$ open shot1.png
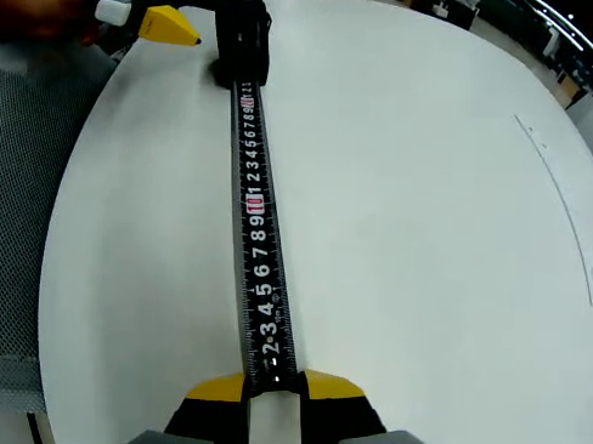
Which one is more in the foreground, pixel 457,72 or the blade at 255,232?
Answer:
The closer one is the blade at 255,232.
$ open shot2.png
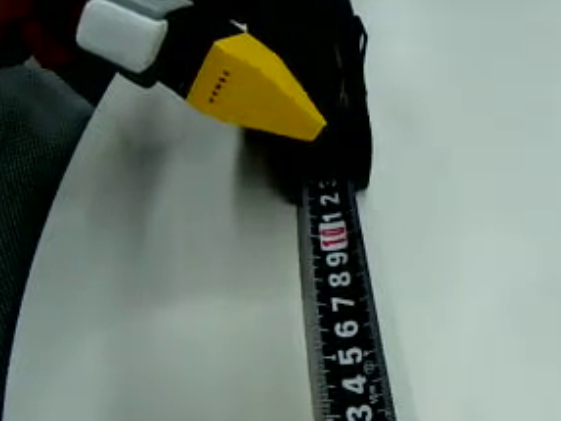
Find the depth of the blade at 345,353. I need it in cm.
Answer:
Depth: 12.4 cm.
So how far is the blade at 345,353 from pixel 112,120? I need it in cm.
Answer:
About 26.4 cm apart.
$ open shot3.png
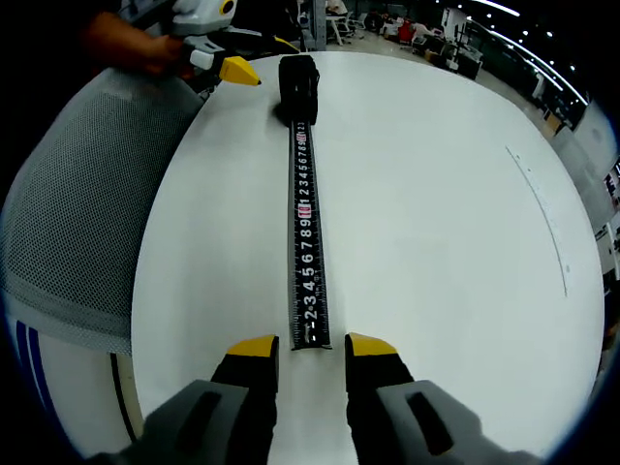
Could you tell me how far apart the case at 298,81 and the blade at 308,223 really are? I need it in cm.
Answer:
Best guess: 17.1 cm.
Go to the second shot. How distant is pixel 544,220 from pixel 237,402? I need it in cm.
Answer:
Estimated: 15.0 cm.
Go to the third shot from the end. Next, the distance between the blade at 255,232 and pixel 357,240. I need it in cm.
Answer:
Just about 6.3 cm.
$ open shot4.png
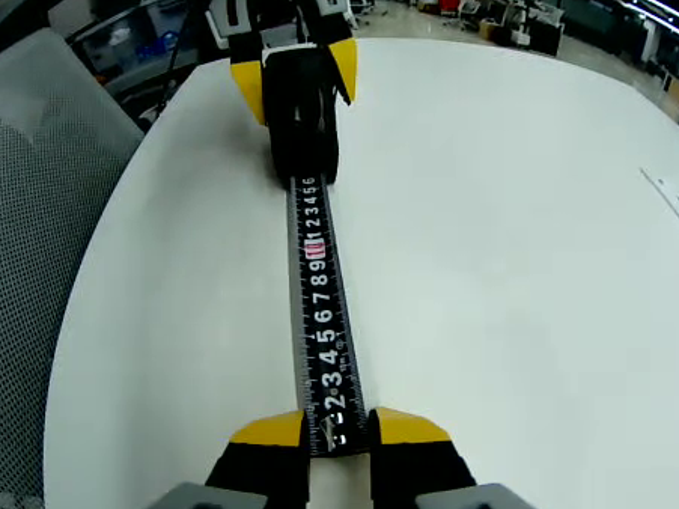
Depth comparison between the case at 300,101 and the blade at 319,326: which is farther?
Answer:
The case sits farther back.
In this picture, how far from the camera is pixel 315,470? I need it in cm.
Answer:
Close to 10.9 cm.
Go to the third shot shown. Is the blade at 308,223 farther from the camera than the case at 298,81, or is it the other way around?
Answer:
The case is the more distant one.
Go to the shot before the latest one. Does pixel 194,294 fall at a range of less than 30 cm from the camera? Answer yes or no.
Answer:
Yes.
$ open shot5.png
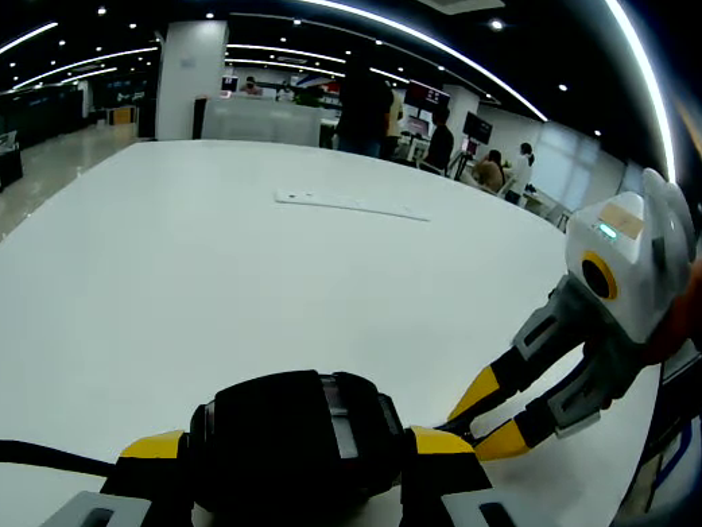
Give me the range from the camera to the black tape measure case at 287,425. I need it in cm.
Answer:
Around 7.1 cm.
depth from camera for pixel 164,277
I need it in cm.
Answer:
Roughly 22.3 cm.
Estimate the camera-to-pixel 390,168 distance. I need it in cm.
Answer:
Close to 83.8 cm.
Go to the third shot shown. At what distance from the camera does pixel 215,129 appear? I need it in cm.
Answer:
Its depth is about 24.4 cm.
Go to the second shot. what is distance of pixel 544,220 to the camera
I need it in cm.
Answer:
The depth is 15.4 cm.
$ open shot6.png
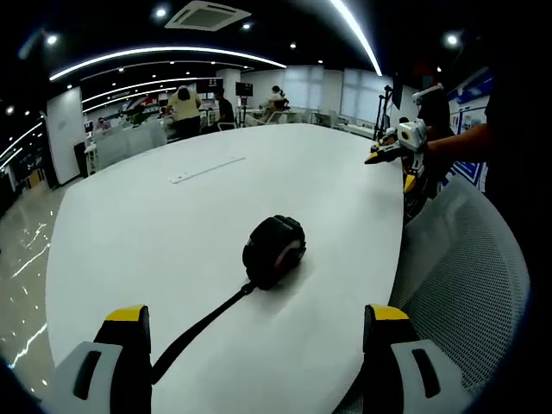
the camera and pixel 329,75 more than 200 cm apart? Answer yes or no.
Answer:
Yes.
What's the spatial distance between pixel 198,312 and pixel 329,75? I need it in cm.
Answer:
Looks like 668.6 cm.
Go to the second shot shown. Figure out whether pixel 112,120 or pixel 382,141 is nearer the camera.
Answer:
Pixel 382,141 is closer.
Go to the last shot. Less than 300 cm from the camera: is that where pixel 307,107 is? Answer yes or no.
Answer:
No.
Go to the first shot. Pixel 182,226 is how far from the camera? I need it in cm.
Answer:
15.2 cm or so.
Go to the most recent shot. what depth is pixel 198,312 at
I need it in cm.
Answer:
20.3 cm or so.
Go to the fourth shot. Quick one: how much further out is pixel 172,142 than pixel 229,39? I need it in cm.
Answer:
Just about 11.6 cm.
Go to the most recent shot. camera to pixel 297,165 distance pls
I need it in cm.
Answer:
Looks like 61.4 cm.
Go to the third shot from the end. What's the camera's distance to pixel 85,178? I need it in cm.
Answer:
Estimated at 22.8 cm.
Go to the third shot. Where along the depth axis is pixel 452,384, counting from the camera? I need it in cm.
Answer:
That's 10.6 cm.
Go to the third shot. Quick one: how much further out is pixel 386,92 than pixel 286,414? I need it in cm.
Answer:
Roughly 16.9 cm.
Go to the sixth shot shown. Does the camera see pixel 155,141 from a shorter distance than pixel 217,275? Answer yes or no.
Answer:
No.
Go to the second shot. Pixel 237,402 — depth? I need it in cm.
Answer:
Estimated at 14.1 cm.
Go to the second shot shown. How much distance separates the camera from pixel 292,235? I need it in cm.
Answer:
Roughly 18.2 cm from the viewpoint.
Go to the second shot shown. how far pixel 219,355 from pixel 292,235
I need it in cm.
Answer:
Around 6.0 cm.
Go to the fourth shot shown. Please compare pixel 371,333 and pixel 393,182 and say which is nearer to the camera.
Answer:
Pixel 371,333 sits closer.
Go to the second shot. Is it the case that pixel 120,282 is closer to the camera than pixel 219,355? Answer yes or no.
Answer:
No.
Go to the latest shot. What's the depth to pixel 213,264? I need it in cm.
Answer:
27.0 cm, roughly.
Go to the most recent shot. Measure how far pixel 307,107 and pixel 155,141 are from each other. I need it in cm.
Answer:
Roughly 589.3 cm in a straight line.
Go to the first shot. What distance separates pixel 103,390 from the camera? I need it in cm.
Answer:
I'd estimate 10.0 cm.
